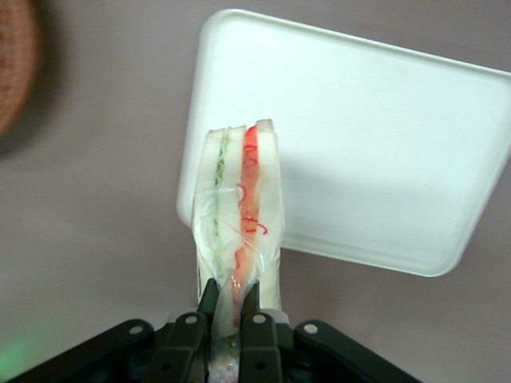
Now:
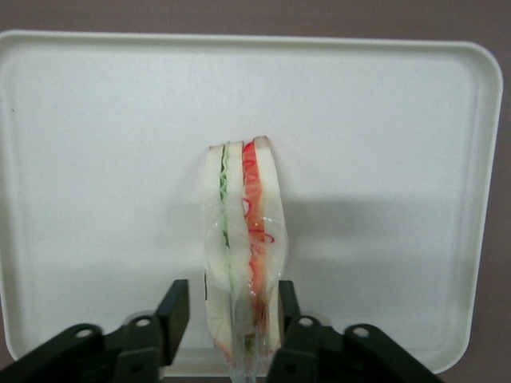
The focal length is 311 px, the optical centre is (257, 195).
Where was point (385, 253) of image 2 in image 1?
[421, 198]
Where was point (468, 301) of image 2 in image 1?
[463, 239]
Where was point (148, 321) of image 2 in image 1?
on the gripper
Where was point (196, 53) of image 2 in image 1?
[340, 44]
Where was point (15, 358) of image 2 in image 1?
[178, 216]
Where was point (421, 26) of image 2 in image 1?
[490, 56]
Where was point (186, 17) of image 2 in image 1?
[340, 19]
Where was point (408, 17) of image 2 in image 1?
[483, 48]
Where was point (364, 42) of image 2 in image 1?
[449, 60]
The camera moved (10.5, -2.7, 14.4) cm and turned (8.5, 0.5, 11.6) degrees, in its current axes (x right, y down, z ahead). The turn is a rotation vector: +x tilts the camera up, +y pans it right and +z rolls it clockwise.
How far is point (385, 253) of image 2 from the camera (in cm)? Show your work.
Match in image 1: (421, 198)
Lens distortion: small
With the camera's turn undone = (421, 198) rotated by (-8.5, -0.5, -11.6) degrees = (420, 211)
Shift in y = 211 - 253 = -42 px
Pixels from centre = 211 - 195 = 16 px
Depth = (focal length · move down - pixels from centre · move ahead) / shift = (311 · (-2.7) - 16 · 14.4) / (-42) = (-839.7 - 230.4) / (-42) = -1070.1 / (-42) = 25.5 cm
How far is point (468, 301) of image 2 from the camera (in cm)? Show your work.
Match in image 1: (463, 239)
Lens distortion: small
With the camera's turn undone = (463, 239) rotated by (-8.5, -0.5, -11.6) degrees = (473, 243)
Shift in y = 243 - 301 = -58 px
Pixels from centre = 243 - 195 = 48 px
Depth = (focal length · move down - pixels from centre · move ahead) / shift = (311 · (-2.7) - 48 · 14.4) / (-58) = (-839.7 - 691.2) / (-58) = -1530.9 / (-58) = 26.4 cm
